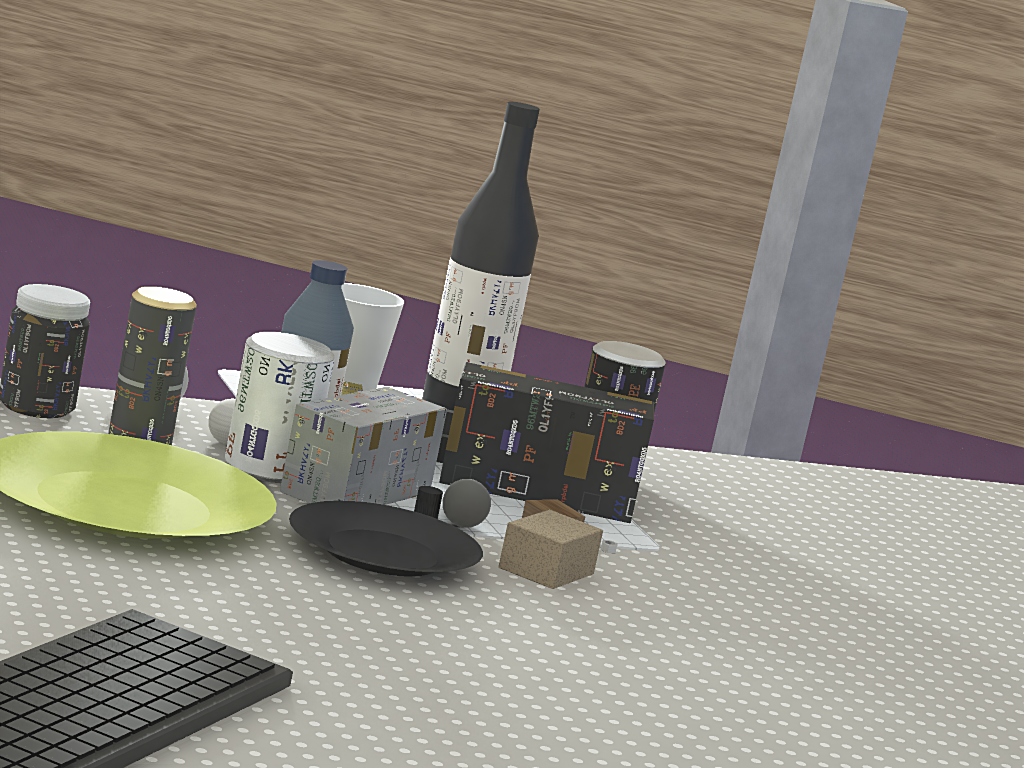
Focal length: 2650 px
Operator: Taking the keyboard located at 122,692 as the closer one, how much farther is the jar located at 45,351 (metres)? Round it.
Robot: 0.5
Operator: Point 769,182 is less than 2.7 meters from camera, true?
Robot: No.
Operator: Depth of the box located at 548,441 from the viewer (metres)? Round it.
Robot: 2.3
Operator: distance camera point 526,367
Answer in metres. Round it.
Robot: 5.4
Operator: Could you tell me how far apart the box located at 548,441 and the jar located at 45,351 really are (metres)? Round it.
Robot: 0.4
Operator: Which is further off, point 17,315 or point 17,752?
Robot: point 17,315
